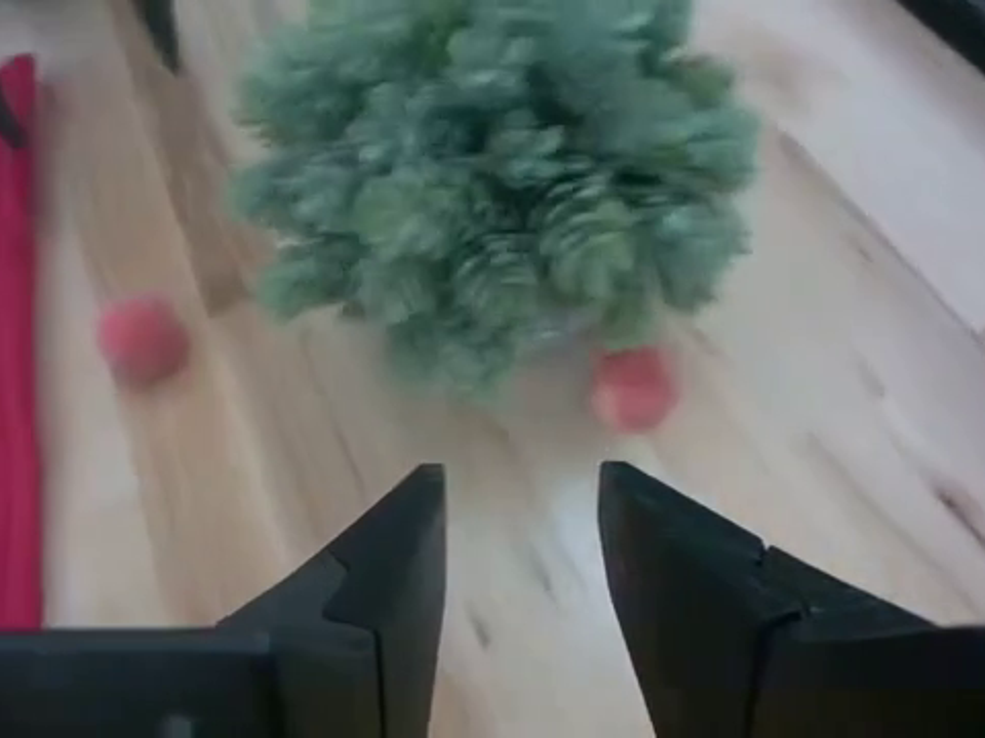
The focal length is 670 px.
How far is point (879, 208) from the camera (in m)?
0.28
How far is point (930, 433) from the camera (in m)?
0.23
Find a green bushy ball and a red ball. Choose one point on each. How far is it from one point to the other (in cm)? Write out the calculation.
Green bushy ball: at (501, 177), depth ≈ 15.1 cm
Red ball: at (140, 329), depth ≈ 25.3 cm
Difference in the image plane ≈ 13.4 cm
Depth difference = 25.3 − 15.1 = 10.2 cm
Distance = √(difference in the image plane² + depth difference²) = √(13.4² + 10.2²) = 16.8 cm
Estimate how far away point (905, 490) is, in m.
0.23
